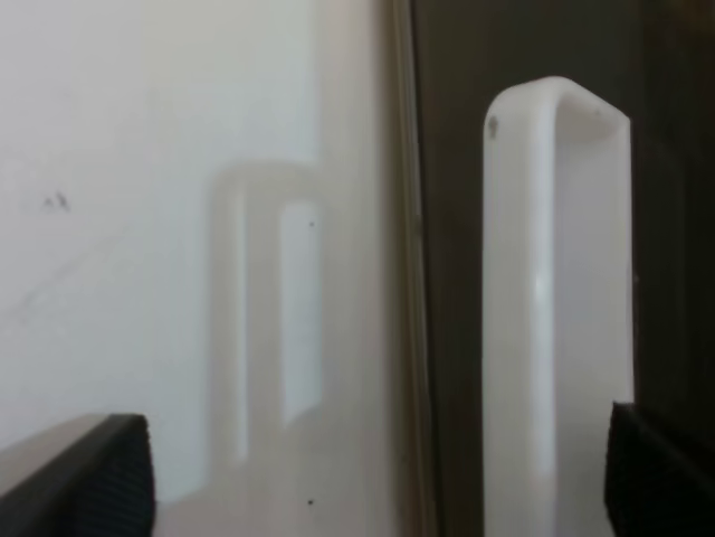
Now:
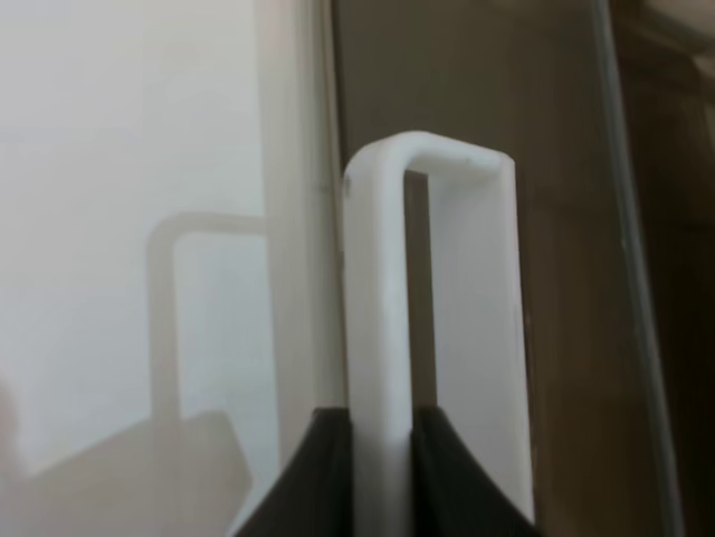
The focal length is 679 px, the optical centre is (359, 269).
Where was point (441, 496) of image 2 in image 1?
on the gripper
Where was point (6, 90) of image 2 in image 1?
out of view
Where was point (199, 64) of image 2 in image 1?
out of view
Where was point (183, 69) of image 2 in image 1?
out of view
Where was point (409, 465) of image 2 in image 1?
on the gripper
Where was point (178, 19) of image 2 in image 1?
out of view
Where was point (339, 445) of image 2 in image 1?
on the gripper
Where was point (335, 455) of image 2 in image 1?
on the gripper
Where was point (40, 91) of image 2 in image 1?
out of view
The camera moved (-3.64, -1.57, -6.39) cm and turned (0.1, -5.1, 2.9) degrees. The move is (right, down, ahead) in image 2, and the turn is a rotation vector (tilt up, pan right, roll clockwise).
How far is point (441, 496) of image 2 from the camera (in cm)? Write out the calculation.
Match in image 1: it moves with the camera, so can't triangulate
Estimated depth: about 8.7 cm
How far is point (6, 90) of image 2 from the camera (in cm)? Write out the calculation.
Match in image 1: out of view, so can't triangulate
Estimated depth: about 14.9 cm
